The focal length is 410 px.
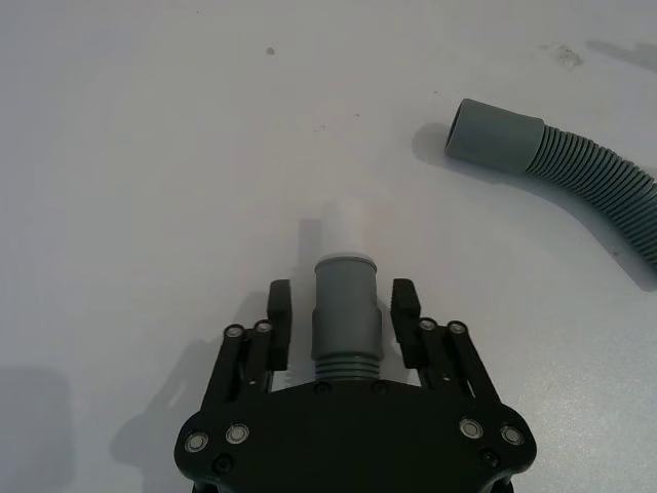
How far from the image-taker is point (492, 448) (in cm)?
9.6

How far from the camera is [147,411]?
0.545 feet

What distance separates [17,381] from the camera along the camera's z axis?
0.546 ft

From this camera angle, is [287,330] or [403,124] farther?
[403,124]

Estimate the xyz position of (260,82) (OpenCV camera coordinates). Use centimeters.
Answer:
(-3.9, -9.6, 23.4)

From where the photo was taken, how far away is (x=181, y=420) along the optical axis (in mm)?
165

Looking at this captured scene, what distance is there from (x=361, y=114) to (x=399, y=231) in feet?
0.24

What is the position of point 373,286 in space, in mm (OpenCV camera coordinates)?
(19, 16, 168)

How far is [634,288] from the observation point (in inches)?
7.56

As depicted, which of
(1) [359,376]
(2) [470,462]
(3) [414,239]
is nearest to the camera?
(2) [470,462]

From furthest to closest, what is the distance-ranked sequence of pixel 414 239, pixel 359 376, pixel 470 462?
pixel 414 239 → pixel 359 376 → pixel 470 462

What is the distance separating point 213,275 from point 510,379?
0.462 feet

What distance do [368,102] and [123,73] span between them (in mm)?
143

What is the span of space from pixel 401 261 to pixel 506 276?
5.0 cm

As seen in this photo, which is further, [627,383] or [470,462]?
[627,383]

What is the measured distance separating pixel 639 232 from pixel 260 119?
19.8cm

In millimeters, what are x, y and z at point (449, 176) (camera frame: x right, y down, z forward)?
(64, -38, 212)

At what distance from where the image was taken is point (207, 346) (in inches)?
7.01

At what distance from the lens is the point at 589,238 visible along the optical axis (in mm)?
201

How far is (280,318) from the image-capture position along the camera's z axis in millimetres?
155

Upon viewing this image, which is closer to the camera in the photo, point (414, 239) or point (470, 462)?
point (470, 462)

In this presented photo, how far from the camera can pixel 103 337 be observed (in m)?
0.18

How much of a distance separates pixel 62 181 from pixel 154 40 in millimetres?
103
